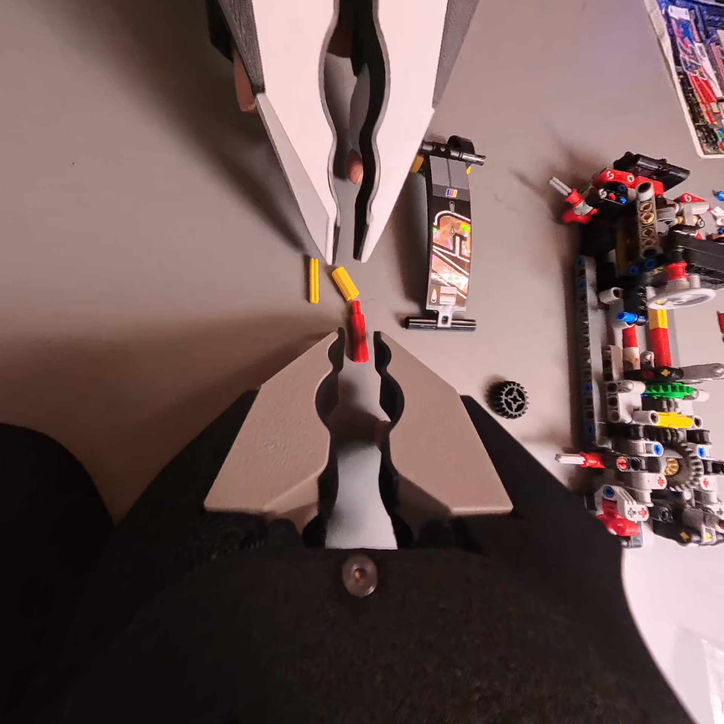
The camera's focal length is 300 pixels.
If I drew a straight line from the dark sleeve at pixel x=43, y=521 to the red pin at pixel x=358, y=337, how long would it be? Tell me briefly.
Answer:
Approximately 13.6 cm.
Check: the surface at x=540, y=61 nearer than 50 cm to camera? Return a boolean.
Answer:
true
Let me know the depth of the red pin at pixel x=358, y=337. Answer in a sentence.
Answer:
It's about 15.2 cm away.
